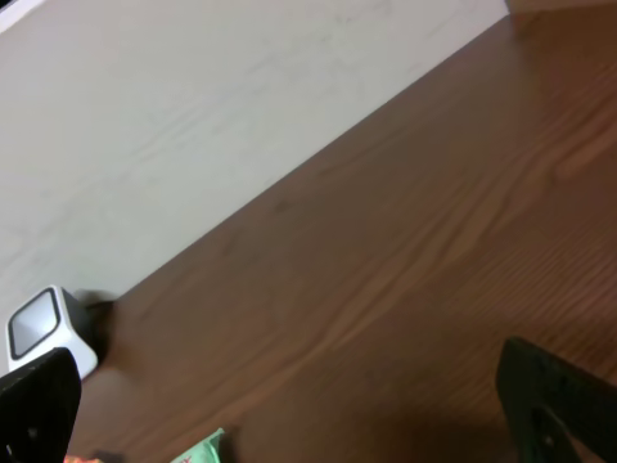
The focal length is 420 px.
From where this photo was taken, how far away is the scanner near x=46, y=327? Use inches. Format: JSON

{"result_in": 18.9}

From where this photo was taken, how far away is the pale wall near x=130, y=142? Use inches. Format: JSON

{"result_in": 21.3}

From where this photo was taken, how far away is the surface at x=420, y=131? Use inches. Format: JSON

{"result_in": 20.0}

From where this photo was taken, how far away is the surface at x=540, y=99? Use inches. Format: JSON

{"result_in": 16.9}

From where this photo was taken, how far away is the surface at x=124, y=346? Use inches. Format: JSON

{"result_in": 19.4}

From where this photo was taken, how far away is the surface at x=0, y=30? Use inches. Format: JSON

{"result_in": 18.0}

